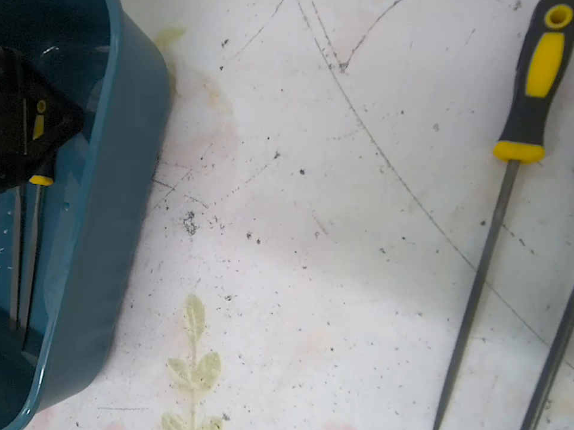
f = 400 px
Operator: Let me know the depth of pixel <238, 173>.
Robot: 229 millimetres.
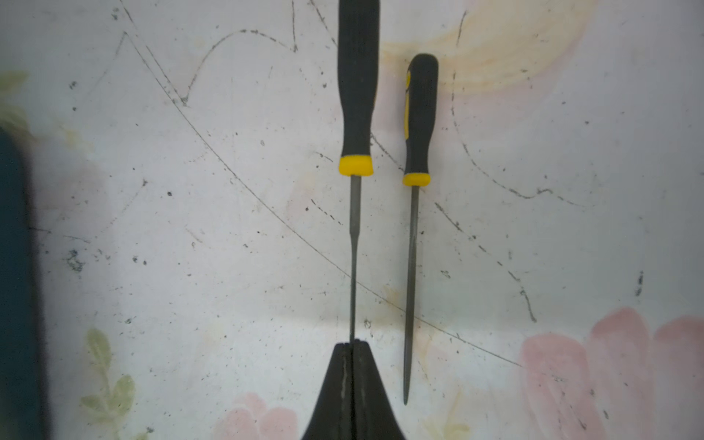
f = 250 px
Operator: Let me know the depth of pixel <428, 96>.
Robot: 123 millimetres.
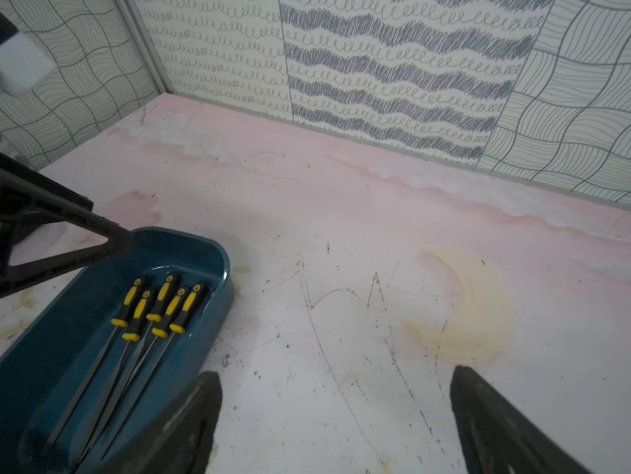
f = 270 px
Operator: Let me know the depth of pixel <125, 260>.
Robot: 356 millimetres.
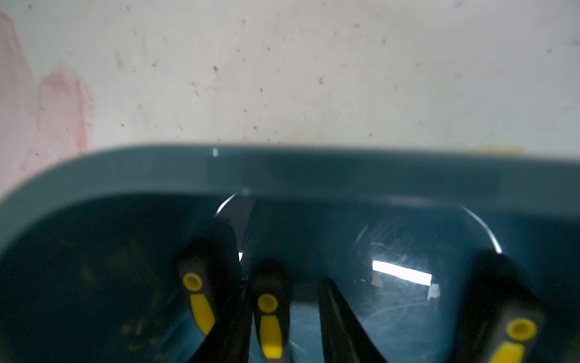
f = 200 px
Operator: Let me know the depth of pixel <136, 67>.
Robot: 92 millimetres.
